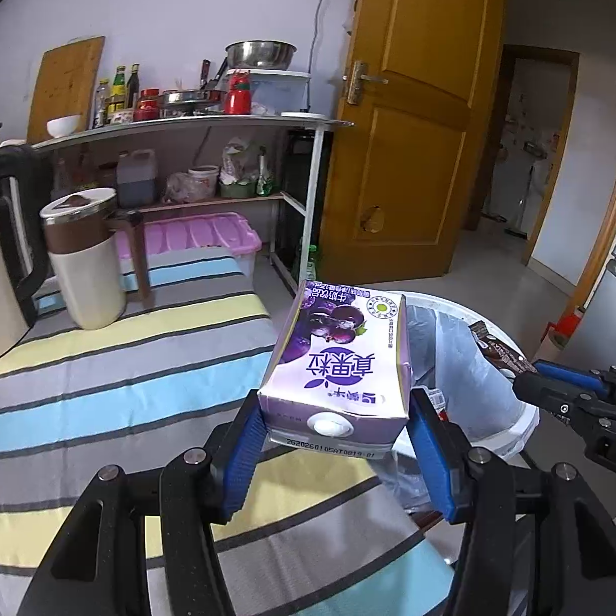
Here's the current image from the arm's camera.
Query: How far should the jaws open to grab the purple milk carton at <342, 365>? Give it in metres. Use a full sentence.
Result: To grasp the purple milk carton at <342, 365>, the gripper must open about 0.052 metres.
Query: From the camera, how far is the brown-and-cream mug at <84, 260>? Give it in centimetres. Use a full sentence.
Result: Looking through the camera, the brown-and-cream mug at <84, 260> is about 21.6 centimetres away.
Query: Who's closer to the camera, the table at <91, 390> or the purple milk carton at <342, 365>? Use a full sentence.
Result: Between the table at <91, 390> and the purple milk carton at <342, 365>, the one more in the foreground is the purple milk carton.
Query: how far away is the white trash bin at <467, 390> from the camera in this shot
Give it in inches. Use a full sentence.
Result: The estimated depth of the white trash bin at <467, 390> from the camera is 14.9 inches.
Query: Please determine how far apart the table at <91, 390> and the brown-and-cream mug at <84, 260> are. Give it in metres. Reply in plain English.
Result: Straight-line distance, the table at <91, 390> to the brown-and-cream mug at <84, 260>: 0.122 metres.
